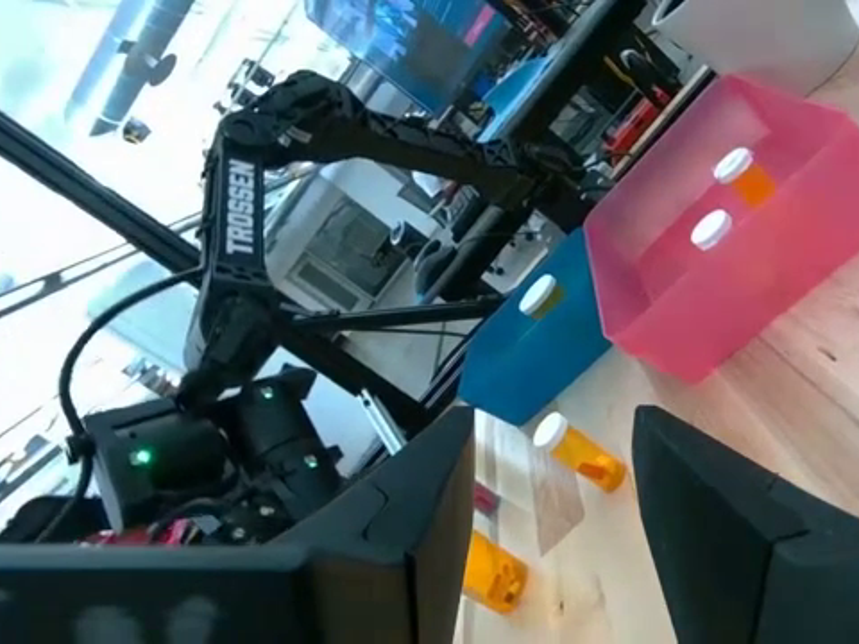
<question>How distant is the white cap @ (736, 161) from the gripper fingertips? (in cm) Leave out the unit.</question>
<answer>36</answer>
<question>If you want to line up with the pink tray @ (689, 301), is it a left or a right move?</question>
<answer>right</answer>
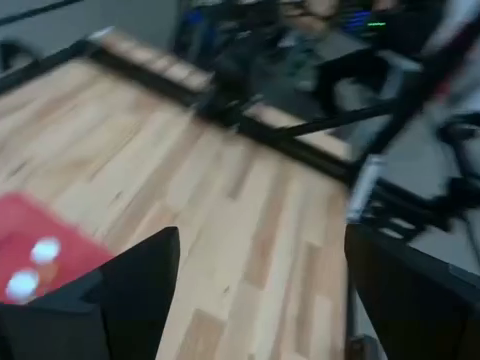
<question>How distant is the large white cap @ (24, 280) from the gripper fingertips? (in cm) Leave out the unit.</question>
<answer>38</answer>
